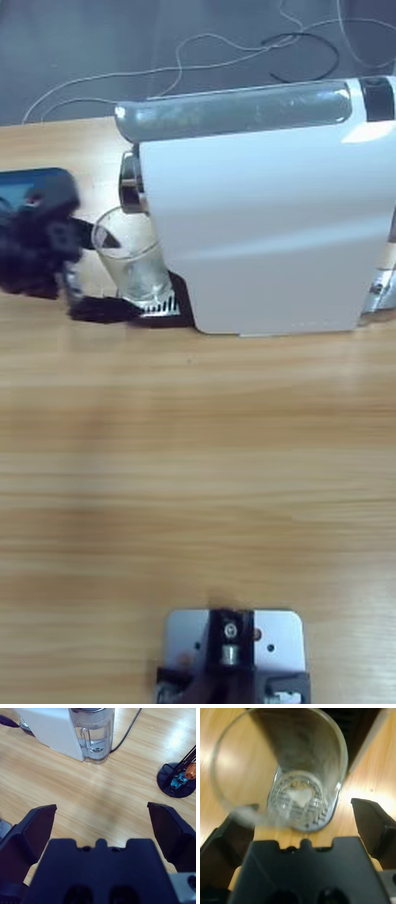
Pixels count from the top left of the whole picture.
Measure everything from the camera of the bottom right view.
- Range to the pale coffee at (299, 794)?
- roughly 0.143 metres
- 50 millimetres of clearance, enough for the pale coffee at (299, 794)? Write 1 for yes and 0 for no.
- 1
